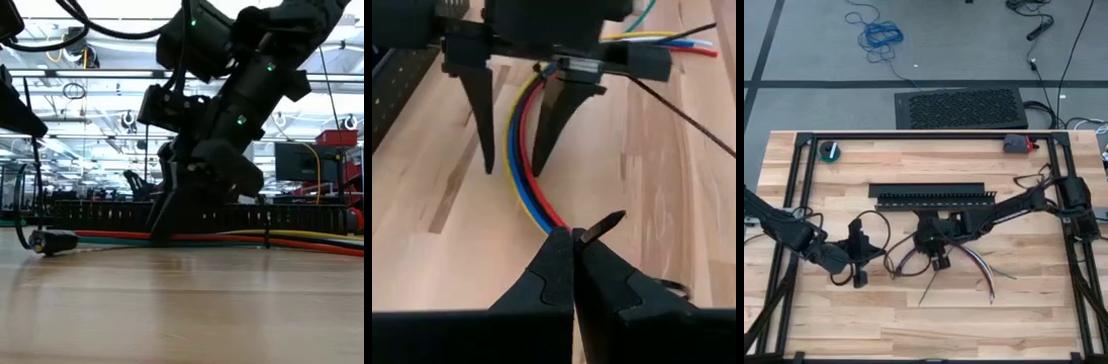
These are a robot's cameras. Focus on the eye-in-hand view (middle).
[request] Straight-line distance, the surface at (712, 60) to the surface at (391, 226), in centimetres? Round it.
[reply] 35 cm.
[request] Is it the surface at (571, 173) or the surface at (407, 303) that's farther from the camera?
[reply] The surface at (571, 173).
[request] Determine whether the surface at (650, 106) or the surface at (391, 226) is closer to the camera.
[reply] The surface at (391, 226).
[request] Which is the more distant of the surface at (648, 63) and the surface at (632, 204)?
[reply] The surface at (632, 204).
